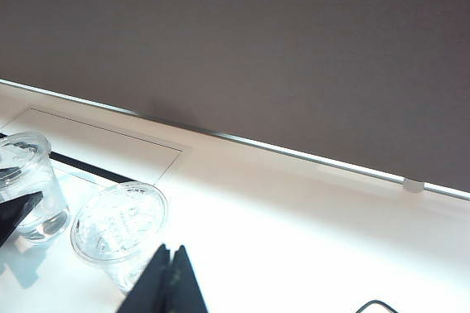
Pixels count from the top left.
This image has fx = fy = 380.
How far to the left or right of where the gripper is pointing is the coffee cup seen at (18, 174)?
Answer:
8.6 inches to the left
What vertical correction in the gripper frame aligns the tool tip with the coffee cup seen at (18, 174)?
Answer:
8.2 inches down
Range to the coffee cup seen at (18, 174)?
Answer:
17.4 inches
